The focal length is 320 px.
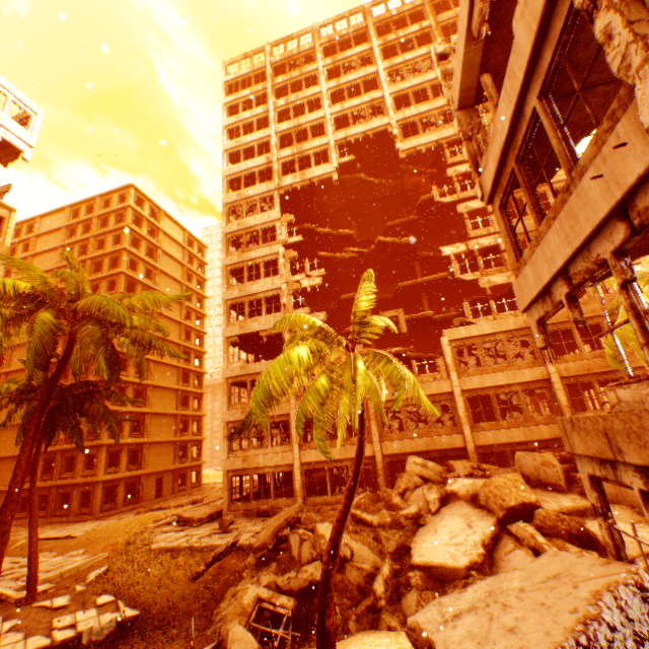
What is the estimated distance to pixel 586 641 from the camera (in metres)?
3.61

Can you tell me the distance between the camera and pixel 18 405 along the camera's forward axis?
13.0 meters

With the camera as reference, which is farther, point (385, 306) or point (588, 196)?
point (385, 306)

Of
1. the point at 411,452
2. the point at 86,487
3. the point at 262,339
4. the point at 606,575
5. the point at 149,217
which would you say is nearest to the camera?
the point at 606,575

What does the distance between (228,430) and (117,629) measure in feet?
40.8

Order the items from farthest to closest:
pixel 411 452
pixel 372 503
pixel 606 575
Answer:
pixel 411 452 → pixel 372 503 → pixel 606 575

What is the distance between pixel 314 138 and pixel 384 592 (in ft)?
106

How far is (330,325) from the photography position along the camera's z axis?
111 feet

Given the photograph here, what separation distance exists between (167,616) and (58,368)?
9.12m

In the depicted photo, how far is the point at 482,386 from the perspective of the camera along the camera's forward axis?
18328mm

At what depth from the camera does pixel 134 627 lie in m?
9.80

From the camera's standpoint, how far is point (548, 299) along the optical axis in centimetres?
628

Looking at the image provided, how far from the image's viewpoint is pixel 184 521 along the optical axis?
63.8ft

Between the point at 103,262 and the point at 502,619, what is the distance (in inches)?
1774

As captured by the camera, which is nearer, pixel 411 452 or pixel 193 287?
pixel 411 452

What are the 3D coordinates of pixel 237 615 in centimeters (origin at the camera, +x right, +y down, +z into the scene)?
(-198, 663, 741)

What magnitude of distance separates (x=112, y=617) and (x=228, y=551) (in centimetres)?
446

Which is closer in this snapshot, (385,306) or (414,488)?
(414,488)

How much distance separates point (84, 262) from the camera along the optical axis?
3872 cm

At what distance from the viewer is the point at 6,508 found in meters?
9.52

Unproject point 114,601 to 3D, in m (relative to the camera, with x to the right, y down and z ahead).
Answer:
(-6.98, 9.20, 10.77)

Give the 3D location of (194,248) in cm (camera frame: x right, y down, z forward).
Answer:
(-2035, -1180, 5069)

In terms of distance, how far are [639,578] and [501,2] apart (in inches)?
419
